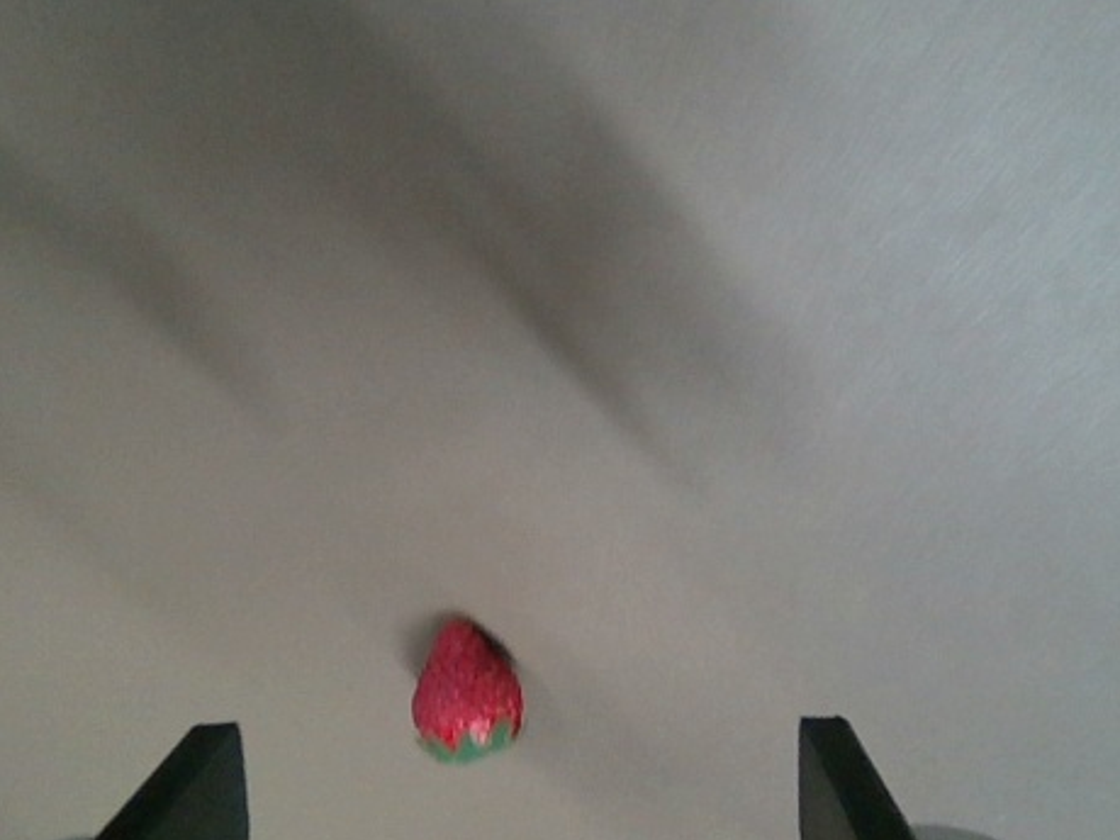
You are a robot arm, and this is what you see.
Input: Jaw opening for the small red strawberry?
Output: The small red strawberry measures 29 mm across.
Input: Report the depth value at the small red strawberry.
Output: Along the camera's viewing axis, the small red strawberry is 249 mm out.
